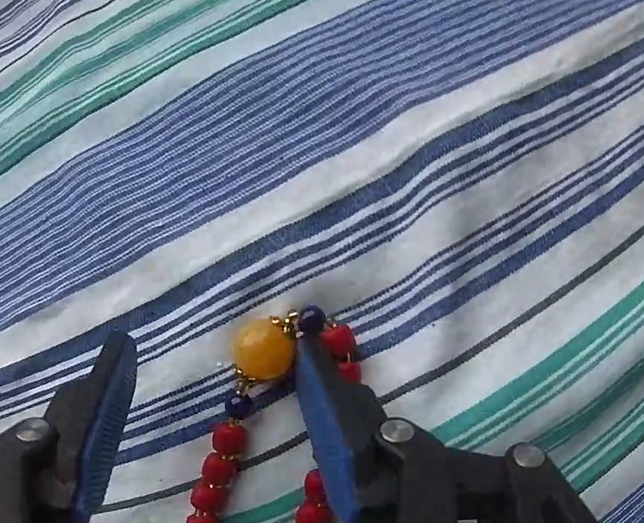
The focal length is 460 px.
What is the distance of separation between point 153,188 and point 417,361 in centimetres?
10.3

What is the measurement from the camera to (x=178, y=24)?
16.6 centimetres

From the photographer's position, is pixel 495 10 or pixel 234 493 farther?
pixel 495 10

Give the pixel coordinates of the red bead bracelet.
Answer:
(258, 510)

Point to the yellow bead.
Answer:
(263,351)

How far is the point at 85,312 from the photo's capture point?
0.138m

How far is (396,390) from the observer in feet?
0.402

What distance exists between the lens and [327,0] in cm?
16.3

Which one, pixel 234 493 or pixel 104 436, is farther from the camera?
pixel 234 493

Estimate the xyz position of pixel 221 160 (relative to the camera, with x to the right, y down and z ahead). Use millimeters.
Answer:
(-33, -34, 148)

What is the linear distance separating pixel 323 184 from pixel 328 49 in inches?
2.18

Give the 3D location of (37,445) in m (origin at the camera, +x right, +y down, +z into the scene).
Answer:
(-0.046, 0.033, 0.062)

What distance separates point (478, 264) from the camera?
0.424 feet

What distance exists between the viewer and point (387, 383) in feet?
0.406

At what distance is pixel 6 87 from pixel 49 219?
0.287 ft

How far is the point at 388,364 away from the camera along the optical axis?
12.6 centimetres

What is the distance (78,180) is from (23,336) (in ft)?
0.208

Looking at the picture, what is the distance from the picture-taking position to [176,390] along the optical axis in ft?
0.425

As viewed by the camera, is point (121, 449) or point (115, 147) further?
point (115, 147)
